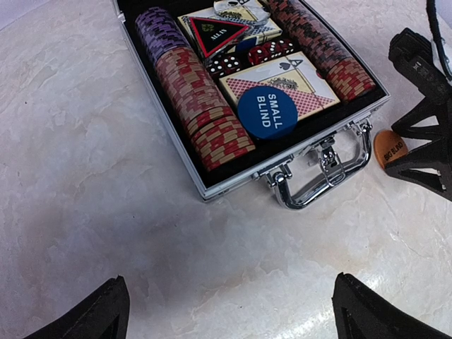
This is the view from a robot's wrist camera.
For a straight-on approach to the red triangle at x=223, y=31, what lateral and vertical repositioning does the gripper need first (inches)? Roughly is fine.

Left: 0 in, up: 4 in

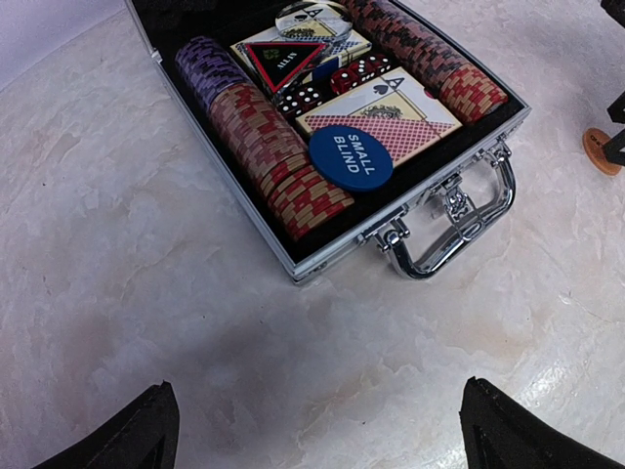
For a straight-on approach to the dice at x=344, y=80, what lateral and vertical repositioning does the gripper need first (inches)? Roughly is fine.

Right: 1 in, up: 3 in

